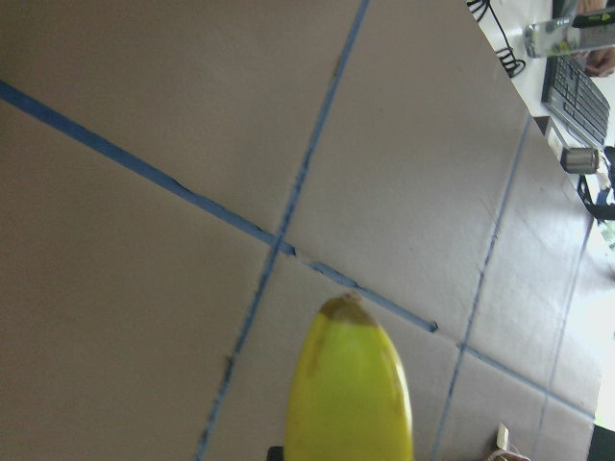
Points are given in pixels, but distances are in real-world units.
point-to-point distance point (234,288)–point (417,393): 343 millimeters
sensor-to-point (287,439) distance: 114 millimeters
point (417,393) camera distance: 603 millimeters
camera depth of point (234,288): 392 millimeters
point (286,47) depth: 403 millimeters
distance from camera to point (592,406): 1166 millimeters
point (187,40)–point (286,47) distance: 98 millimeters
